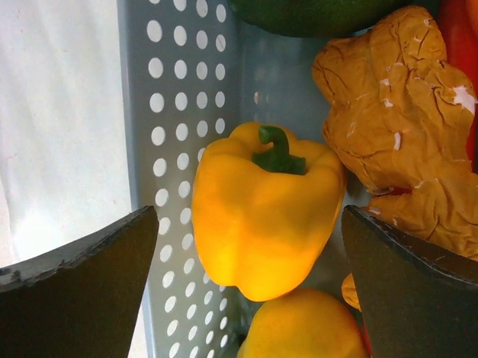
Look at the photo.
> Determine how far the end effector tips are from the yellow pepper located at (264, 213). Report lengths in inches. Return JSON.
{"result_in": 0.7}
